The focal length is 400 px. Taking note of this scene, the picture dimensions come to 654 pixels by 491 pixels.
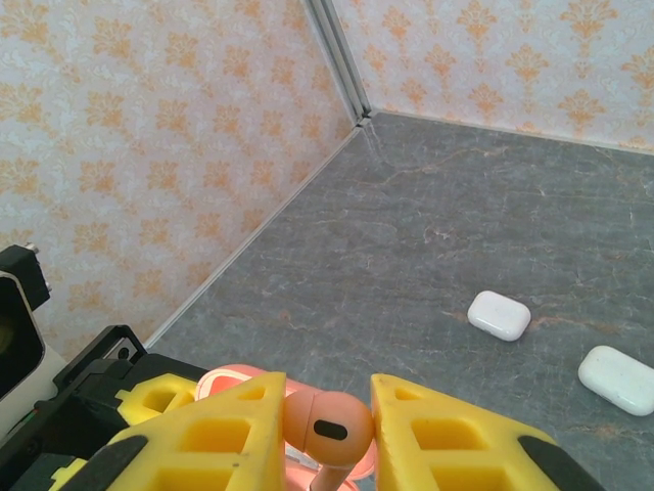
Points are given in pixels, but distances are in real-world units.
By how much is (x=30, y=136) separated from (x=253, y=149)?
0.337 m

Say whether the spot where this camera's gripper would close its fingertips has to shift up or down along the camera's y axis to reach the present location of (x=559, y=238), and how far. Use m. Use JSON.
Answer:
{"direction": "up", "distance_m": 0.039}

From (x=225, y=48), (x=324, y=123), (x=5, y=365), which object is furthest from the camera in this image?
(x=324, y=123)

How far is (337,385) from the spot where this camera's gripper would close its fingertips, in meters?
0.395

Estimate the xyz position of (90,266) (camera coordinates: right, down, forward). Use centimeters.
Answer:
(-37.2, 3.8, 61.3)

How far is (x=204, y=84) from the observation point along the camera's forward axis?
0.639 m

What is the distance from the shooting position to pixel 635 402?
1.086 ft

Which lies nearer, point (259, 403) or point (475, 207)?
point (259, 403)

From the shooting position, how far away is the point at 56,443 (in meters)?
0.140

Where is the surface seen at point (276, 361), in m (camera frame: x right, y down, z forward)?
(-0.071, 0.155, 0.519)

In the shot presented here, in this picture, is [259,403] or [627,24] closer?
[259,403]

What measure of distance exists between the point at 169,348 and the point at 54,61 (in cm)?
42.0

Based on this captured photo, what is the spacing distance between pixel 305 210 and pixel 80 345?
42.7 centimetres

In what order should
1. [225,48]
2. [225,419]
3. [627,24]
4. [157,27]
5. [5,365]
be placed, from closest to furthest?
[225,419] < [5,365] < [627,24] < [157,27] < [225,48]

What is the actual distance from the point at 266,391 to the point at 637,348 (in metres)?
0.423

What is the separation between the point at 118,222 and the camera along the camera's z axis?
24.40 inches

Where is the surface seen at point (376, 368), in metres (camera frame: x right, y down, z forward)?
(0.052, 0.145, 0.459)

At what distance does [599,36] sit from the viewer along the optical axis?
46.5cm

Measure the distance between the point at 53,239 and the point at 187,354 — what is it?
252 millimetres

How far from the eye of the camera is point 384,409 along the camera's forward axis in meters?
0.073

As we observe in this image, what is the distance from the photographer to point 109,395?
144 millimetres

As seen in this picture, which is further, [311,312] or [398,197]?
[398,197]

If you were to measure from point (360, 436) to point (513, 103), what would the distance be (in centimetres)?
64.8

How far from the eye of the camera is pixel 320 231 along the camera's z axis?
0.645 meters

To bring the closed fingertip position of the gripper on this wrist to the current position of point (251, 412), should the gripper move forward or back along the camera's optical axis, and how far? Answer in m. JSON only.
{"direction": "back", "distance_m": 0.022}

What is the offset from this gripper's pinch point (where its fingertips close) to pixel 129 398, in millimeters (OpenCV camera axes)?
(-73, 21, 49)

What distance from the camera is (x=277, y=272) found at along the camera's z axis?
624 millimetres
